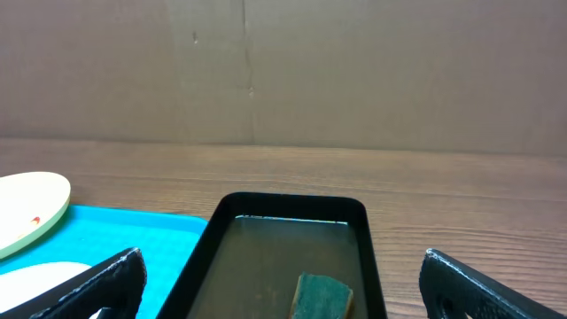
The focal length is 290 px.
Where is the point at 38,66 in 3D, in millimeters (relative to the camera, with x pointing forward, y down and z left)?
(631, -203, 538)

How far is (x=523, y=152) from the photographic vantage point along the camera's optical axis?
56.7 centimetres

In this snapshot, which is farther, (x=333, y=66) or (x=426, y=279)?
(x=333, y=66)

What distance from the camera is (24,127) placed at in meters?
0.713

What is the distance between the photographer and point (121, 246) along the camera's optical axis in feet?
1.171

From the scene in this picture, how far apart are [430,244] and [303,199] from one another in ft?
0.542

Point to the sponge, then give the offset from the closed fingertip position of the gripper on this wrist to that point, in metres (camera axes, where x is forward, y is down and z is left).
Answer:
(321,297), offset (0.157, 0.087, -0.036)

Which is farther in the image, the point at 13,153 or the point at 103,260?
the point at 13,153

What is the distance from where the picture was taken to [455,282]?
76 mm

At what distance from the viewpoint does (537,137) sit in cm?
55.0

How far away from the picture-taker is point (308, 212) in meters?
0.386

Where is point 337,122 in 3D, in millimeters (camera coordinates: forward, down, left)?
(594, -74, -116)

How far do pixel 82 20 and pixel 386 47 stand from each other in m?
0.594

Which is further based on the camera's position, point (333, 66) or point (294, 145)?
point (294, 145)

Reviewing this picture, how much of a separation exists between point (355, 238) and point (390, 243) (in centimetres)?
4.3

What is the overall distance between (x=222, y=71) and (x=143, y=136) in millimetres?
259

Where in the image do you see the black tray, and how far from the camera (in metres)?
(265,204), 0.391 metres

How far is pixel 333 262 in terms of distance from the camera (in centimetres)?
32.5

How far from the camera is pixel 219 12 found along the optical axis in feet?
1.734
